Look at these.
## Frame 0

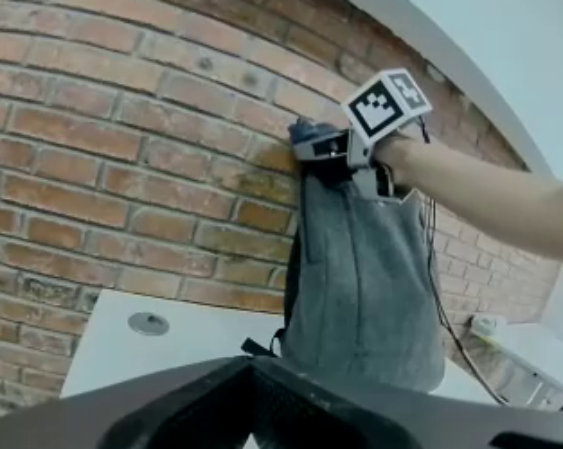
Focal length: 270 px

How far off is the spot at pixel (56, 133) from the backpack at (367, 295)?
about 52.6 centimetres
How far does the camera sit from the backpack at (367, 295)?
about 33.6 centimetres
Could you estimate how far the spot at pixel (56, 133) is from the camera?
about 33.8 centimetres
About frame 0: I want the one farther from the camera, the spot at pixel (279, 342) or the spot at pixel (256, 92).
the spot at pixel (256, 92)
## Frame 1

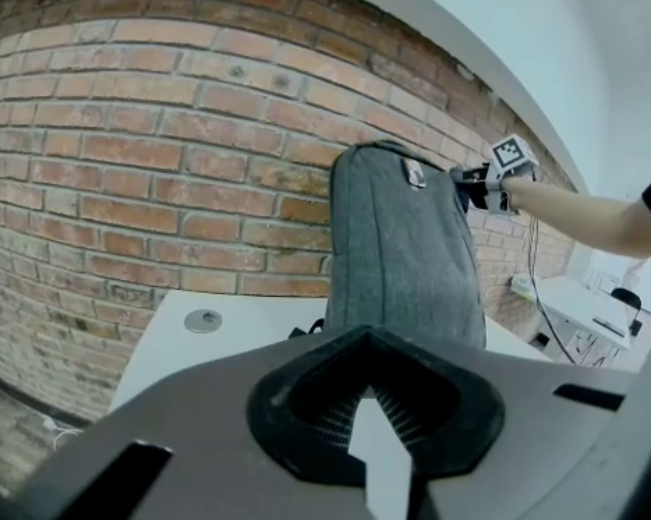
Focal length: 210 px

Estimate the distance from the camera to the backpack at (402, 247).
about 26.4 centimetres
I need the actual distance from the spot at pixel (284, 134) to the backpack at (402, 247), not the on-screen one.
about 29.7 centimetres
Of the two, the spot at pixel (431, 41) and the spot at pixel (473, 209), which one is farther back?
the spot at pixel (473, 209)
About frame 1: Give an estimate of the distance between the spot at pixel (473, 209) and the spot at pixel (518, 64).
about 44.5 centimetres
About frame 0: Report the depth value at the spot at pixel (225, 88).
about 43.7 centimetres
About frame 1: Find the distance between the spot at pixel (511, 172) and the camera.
about 28.4 centimetres
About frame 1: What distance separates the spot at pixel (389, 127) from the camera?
about 39.1 centimetres
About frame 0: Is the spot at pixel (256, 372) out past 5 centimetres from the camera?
yes
